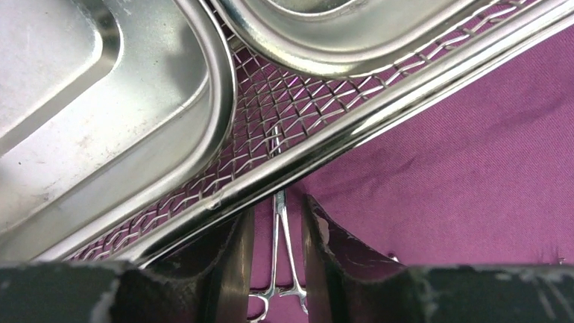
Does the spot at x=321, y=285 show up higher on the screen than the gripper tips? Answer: no
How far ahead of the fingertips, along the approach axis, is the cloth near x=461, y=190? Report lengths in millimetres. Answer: about 7mm
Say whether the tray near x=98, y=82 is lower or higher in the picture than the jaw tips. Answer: higher
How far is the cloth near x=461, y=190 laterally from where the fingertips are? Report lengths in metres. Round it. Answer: 0.09m to the right
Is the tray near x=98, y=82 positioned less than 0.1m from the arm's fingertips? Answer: yes
